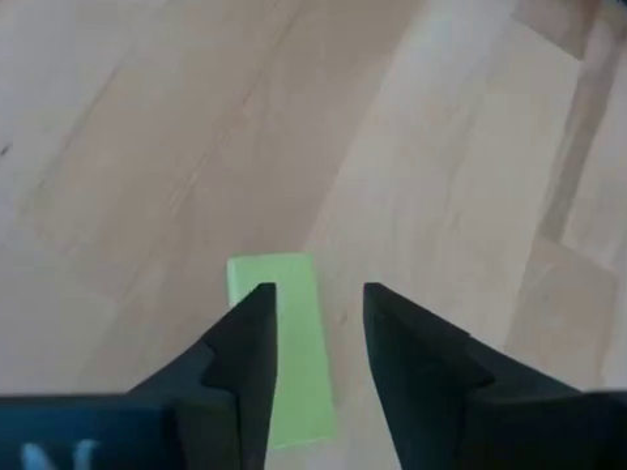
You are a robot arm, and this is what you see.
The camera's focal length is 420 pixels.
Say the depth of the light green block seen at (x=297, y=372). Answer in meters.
0.15m

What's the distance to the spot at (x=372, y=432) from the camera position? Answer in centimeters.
15cm

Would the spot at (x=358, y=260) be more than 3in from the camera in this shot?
yes

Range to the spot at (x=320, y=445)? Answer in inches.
6in

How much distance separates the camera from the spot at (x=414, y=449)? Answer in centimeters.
8cm

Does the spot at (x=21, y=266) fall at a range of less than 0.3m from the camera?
yes

